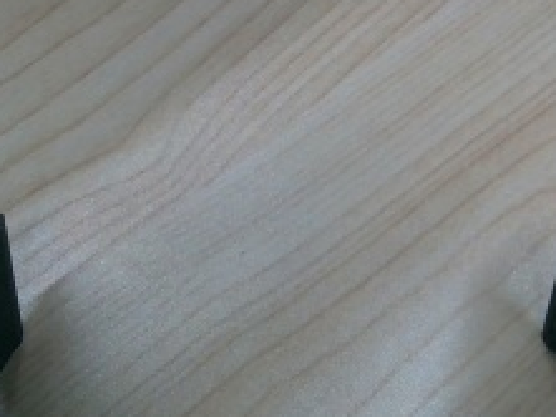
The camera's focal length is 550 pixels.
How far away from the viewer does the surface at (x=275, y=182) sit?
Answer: 114 millimeters
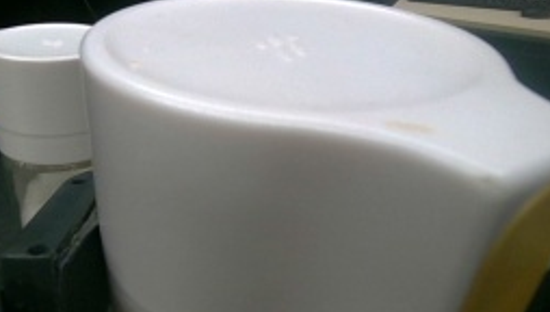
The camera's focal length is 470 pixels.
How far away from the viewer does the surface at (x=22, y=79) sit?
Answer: 160 millimeters
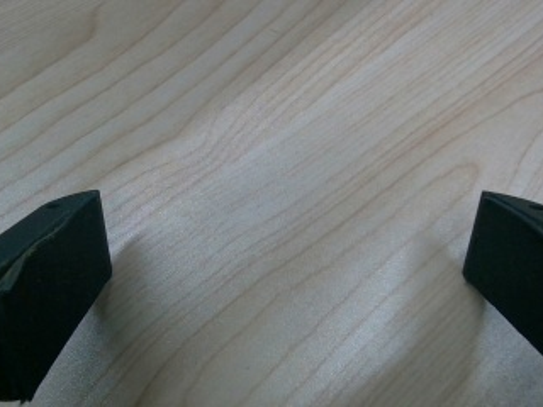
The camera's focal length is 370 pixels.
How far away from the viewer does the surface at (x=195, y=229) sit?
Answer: 104 millimeters
